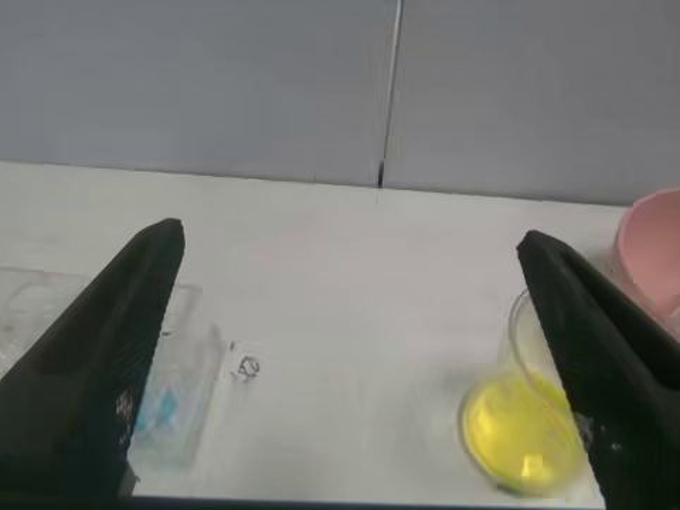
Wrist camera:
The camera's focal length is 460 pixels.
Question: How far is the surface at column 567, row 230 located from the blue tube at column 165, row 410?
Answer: about 13.4 inches

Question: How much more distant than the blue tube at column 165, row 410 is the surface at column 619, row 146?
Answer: about 4.2 inches

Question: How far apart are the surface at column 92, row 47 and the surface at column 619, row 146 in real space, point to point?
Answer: about 16.5 inches

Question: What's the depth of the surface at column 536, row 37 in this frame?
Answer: about 12.4 inches

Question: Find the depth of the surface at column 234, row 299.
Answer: about 13.5 inches

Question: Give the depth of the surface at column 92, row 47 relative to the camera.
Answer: about 13.6 inches

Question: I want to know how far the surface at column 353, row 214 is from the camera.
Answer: about 15.9 inches

